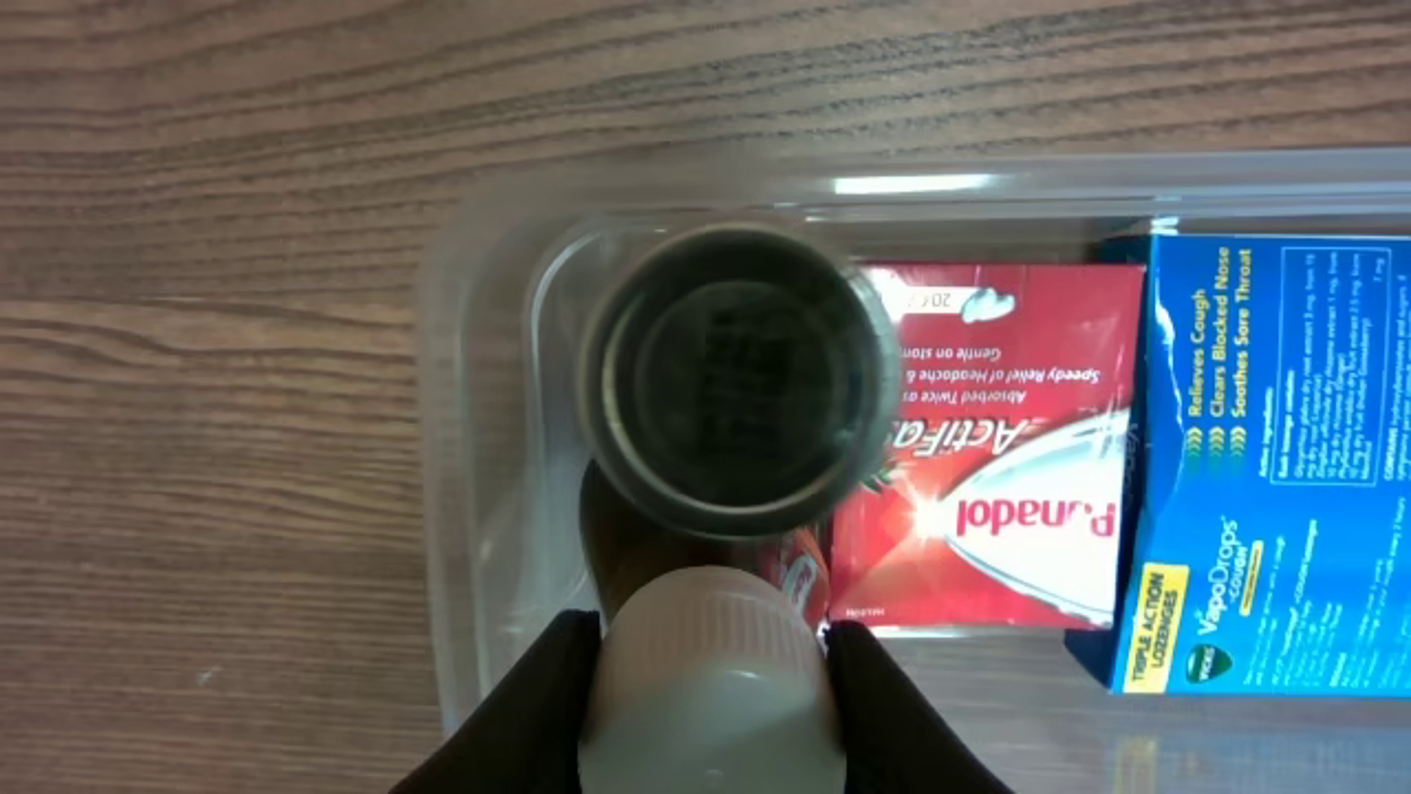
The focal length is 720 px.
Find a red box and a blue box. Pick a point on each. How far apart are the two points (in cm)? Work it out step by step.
Red box: at (977, 532), depth ≈ 17.1 cm
Blue box: at (1266, 605), depth ≈ 16.8 cm
Difference in the image plane ≈ 7.1 cm
Depth difference = 17.1 - 16.8 = 0.3 cm
Distance = √(difference in the image plane² + depth difference²) = √(7.1² + 0.3²) = 7.1 cm
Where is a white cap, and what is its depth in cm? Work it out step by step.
Pixel: (713, 717)
Opposite edges: (596, 680), (825, 680)
Size in the image = 825 - 596 = 229 px
Physical size ≈ 2.6 cm
Depth = focal length × physical size / size in the image = 720 × 2.6 / 229 = 8.2 cm
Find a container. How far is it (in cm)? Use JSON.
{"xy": [556, 223], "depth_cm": 19.5}
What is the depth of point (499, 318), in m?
0.200
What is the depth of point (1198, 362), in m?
0.162
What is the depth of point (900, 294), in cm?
16.1
